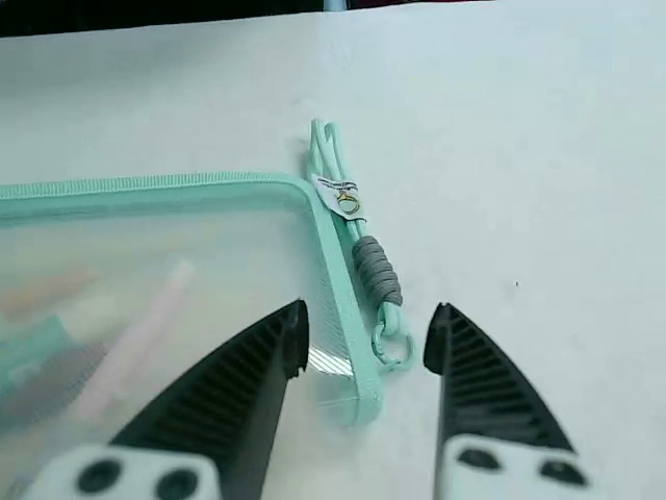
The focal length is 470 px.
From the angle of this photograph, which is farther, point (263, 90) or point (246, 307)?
point (263, 90)

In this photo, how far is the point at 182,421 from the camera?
0.088 metres

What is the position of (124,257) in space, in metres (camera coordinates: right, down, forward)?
(-0.101, 0.007, 0.237)

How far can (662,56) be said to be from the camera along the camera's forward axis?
32.6 cm

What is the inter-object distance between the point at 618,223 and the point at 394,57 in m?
0.179

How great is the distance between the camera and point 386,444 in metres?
0.184

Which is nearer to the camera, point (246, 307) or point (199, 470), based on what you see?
point (199, 470)

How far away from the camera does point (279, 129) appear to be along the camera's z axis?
0.290m

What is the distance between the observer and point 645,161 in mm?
267

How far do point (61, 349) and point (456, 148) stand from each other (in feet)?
0.745

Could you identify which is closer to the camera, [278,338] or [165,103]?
[278,338]

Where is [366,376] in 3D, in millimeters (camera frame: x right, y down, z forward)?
(15, 50, 177)

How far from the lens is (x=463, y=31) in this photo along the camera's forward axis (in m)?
0.345

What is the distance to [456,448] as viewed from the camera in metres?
0.078

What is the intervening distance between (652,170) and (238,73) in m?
0.260

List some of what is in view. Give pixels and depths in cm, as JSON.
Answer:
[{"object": "grey wrapped grip", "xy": [375, 272], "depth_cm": 21.2}]

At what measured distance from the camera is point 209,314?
0.711 feet

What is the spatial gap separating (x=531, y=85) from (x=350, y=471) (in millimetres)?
260
